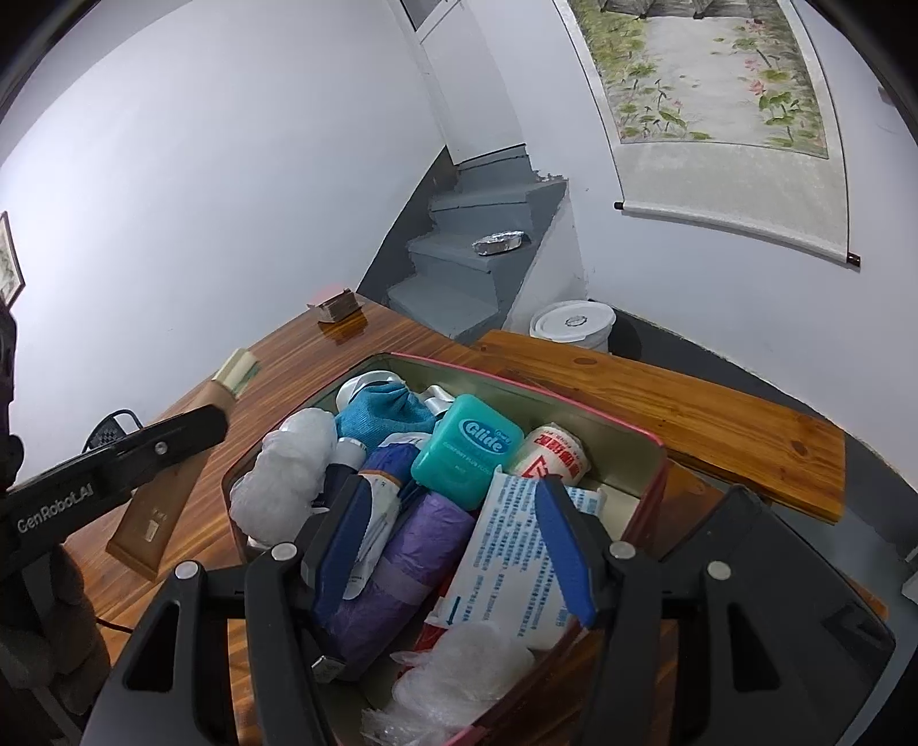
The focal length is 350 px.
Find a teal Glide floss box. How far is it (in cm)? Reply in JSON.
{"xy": [473, 439], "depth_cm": 16.7}
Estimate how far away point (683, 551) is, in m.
0.132
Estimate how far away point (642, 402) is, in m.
0.634
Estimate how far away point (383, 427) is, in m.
0.218
